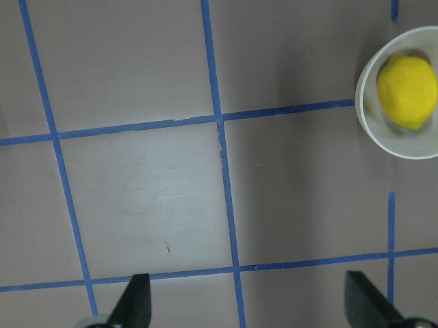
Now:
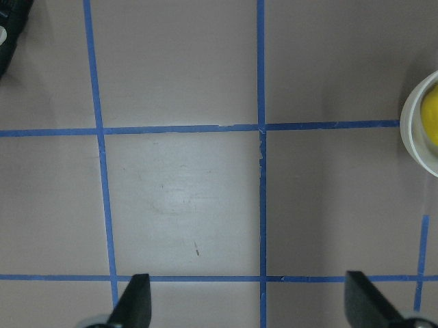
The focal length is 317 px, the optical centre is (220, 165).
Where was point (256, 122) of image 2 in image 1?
[212, 113]
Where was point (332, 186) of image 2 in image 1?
[295, 171]
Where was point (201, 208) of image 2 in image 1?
[167, 205]
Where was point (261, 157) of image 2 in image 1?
[221, 148]
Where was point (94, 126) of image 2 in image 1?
[48, 132]
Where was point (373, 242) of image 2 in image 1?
[342, 223]
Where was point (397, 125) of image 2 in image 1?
[355, 104]
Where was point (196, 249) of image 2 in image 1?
[167, 246]
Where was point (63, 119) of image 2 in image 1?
[16, 128]
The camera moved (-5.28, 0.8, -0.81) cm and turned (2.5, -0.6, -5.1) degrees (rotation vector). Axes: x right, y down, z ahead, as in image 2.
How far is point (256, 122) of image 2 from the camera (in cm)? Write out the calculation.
In image 1: (212, 113)
Lens distortion: small
Corrected for the turn = (212, 113) rotated by (-2.5, 0.6, 5.1) degrees = (219, 127)
Disparity in x = 219 − 256 = -37 px
Pixels from centre = 219 − 220 = -1 px
Depth = (focal length × move right − pixels from centre × move ahead) ÷ disparity = (317 × (-5.28) − (-1) × (-0.81)) ÷ (-37) = (-1673.76 − 0.81) ÷ (-37) = -1674.57 ÷ (-37) = 45.3 cm
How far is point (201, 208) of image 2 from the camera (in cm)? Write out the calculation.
In image 1: (167, 205)
Lens distortion: small
Corrected for the turn = (167, 205) rotated by (-2.5, 0.6, 5.1) degrees = (166, 214)
Disparity in x = 166 − 201 = -35 px
Pixels from centre = 166 − 220 = -54 px
Depth = (focal length × move right − pixels from centre × move ahead) ÷ disparity = (317 × (-5.28) − (-54) × (-0.81)) ÷ (-35) = (-1673.76 − 43.74) ÷ (-35) = -1717.5 ÷ (-35) = 49.1 cm
